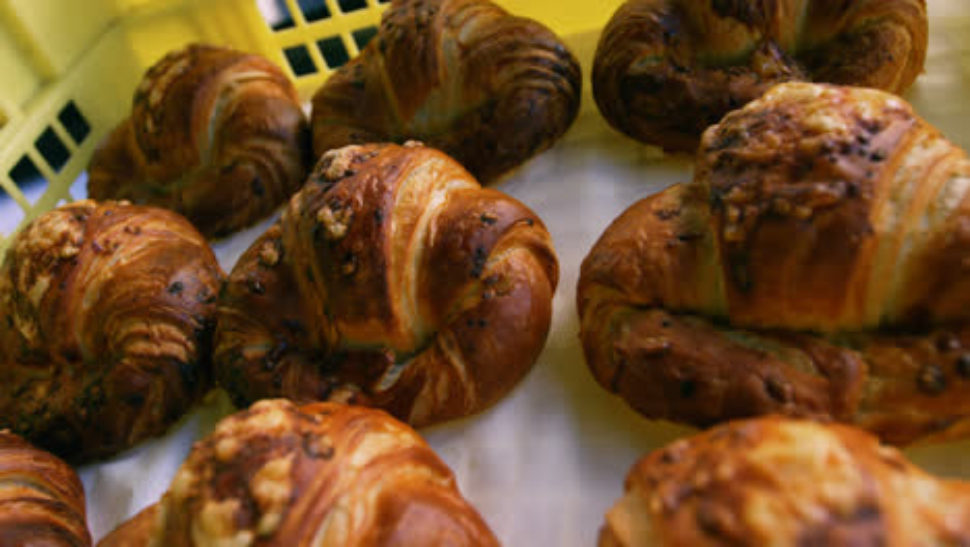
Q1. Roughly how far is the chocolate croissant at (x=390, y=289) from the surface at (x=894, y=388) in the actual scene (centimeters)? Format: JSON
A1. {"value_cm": 17.1}

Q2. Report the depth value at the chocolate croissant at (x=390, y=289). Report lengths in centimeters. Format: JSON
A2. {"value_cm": 34.7}

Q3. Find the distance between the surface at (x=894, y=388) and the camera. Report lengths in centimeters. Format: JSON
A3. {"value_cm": 30.2}

